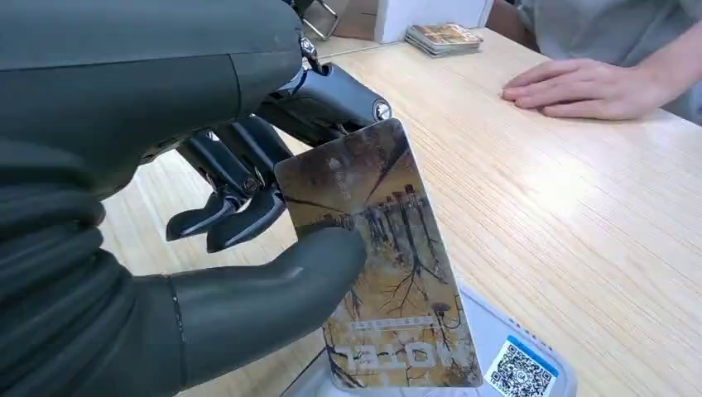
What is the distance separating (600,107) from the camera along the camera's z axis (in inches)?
15.57

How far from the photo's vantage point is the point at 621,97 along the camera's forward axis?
1.284 feet

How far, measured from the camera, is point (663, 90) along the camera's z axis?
0.39m

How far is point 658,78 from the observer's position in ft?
1.28

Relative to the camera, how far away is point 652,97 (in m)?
0.39
